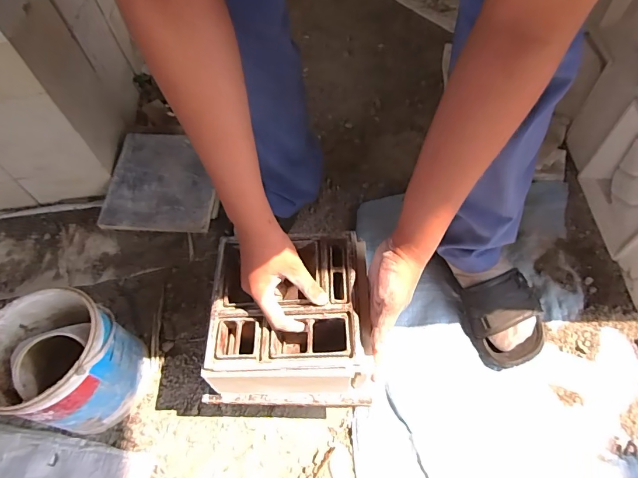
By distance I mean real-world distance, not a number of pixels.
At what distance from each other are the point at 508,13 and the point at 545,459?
606 millimetres

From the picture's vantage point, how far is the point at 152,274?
83.0cm

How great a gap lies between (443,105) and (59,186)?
33.94 inches

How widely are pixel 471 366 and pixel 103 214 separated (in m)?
0.785

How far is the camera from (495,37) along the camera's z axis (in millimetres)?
326

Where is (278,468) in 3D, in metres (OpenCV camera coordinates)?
(-0.063, 0.355, 0.610)

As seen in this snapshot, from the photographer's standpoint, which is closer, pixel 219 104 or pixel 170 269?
pixel 219 104

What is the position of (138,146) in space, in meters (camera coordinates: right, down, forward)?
(-0.429, -0.220, 0.937)

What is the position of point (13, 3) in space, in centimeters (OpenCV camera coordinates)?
(-52.4, -40.4, 67.3)

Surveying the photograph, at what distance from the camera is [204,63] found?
373 millimetres

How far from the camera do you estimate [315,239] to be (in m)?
0.562

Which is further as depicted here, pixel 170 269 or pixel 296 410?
pixel 170 269

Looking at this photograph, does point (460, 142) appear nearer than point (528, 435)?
Yes

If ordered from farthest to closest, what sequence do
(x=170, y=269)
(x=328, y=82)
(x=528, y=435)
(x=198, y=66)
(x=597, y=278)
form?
(x=328, y=82)
(x=170, y=269)
(x=597, y=278)
(x=528, y=435)
(x=198, y=66)

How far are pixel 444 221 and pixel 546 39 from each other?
0.192 metres

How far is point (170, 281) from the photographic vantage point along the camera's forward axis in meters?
0.806

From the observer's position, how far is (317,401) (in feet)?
1.816

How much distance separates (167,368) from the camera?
70.6cm

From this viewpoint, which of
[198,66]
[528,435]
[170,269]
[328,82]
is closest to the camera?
[198,66]

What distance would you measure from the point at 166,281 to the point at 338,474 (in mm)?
486

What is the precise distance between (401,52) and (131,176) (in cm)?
83.7

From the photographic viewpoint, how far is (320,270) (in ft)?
1.763

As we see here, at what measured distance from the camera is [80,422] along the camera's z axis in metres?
0.604
